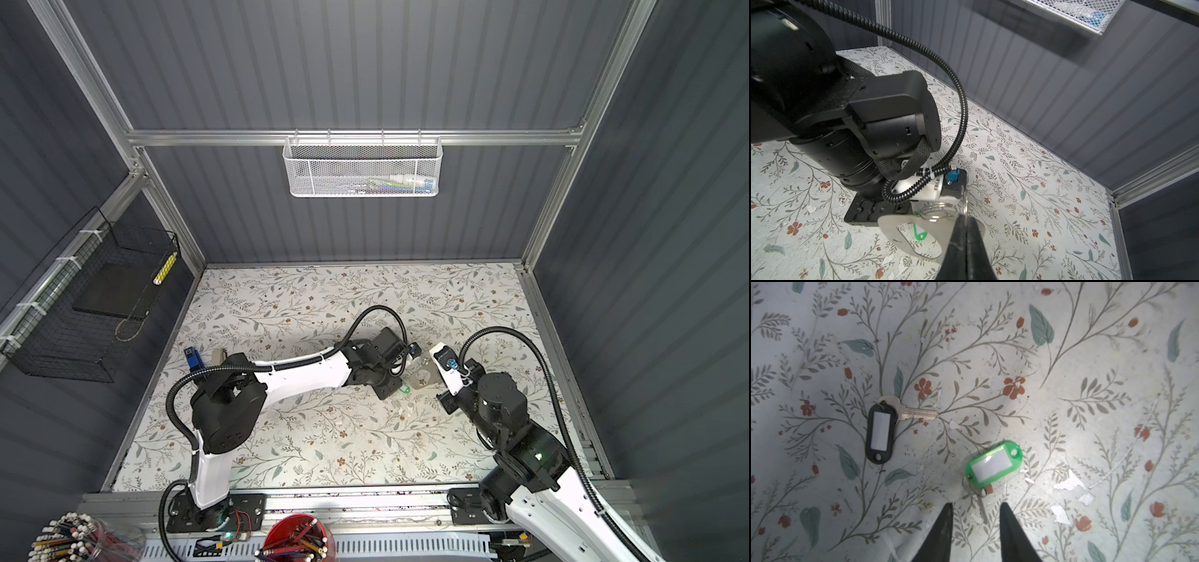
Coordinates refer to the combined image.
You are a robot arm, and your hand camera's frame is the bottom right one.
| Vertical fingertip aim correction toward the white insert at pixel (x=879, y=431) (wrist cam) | up |
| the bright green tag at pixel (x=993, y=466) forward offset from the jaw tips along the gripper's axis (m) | 0.04 |
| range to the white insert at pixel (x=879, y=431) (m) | 0.13 |
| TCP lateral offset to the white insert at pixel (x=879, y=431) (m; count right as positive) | -0.08 |
